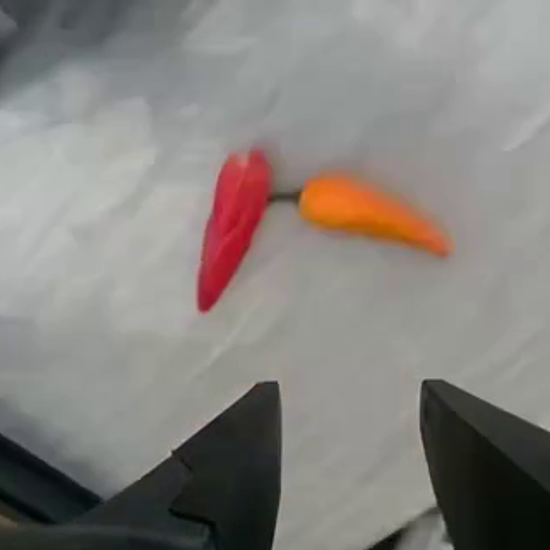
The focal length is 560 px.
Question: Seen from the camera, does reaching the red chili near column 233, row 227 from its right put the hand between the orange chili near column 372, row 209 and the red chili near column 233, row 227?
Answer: Yes

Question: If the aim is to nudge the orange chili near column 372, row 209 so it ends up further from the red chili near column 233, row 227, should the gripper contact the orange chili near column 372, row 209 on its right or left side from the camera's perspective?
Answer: Left

